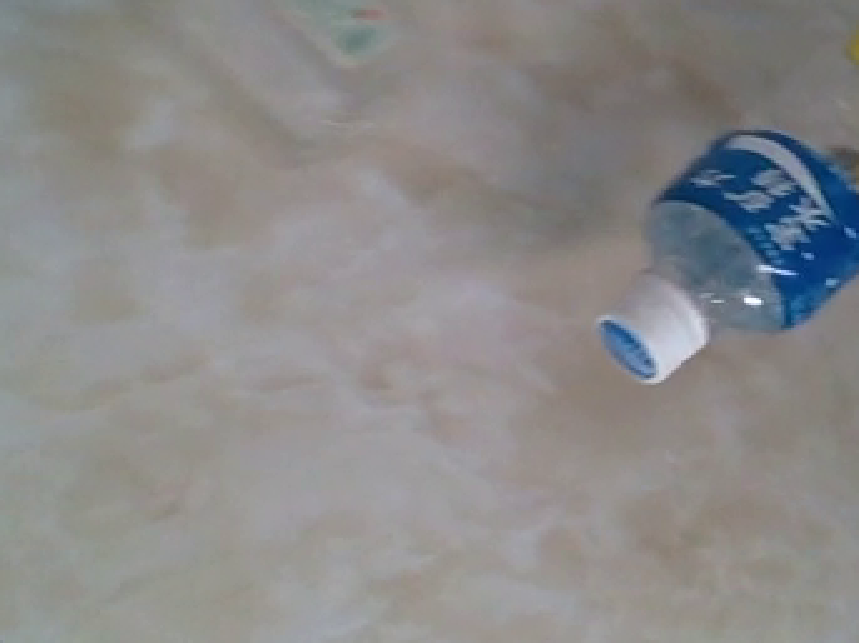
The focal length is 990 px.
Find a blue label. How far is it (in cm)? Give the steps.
Location: (762, 181)
Endpoints: (714, 149), (846, 281)
Span in the image = sqrt((846 - 714)^2 + (281 - 149)^2) = 187 px
True span ≈ 6.1 cm
Distance from the camera = focal length * true span / span in the image = 990 * 6.1 / 187 = 32.3 cm
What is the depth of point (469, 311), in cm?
38.7
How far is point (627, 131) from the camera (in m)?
0.451
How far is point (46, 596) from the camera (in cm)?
29.5
